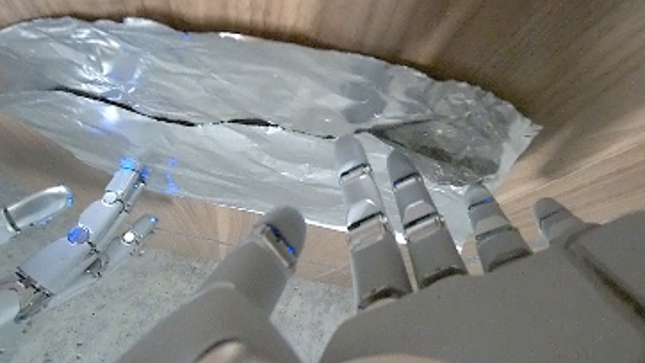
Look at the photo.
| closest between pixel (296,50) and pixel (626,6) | Pixel (626,6). |
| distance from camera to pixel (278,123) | 17.4 cm. |
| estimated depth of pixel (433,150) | 15.9 cm. |
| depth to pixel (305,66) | 14.7 cm. |
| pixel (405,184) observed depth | 13.1 cm. |
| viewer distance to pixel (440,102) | 14.3 cm. |
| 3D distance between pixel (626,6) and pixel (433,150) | 7.9 cm. |
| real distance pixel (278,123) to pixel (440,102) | 7.0 cm. |
